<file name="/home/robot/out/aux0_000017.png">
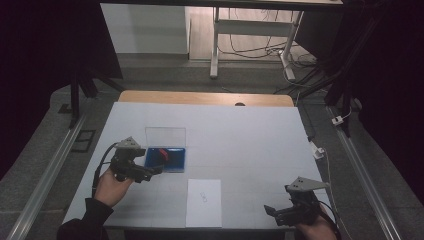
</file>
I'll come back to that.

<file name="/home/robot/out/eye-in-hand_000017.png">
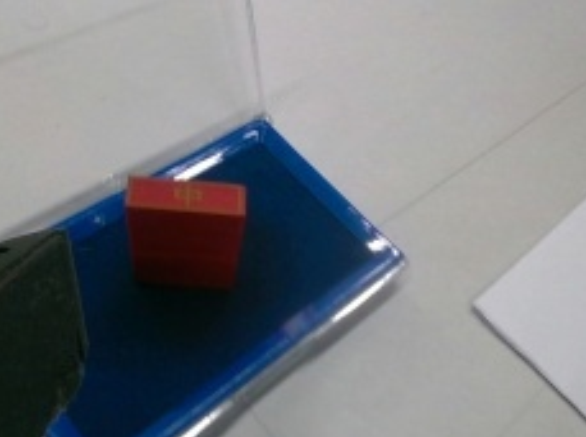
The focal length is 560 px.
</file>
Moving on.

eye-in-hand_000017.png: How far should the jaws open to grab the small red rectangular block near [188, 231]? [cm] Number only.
3.3
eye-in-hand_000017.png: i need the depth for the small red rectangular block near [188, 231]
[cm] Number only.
15.9
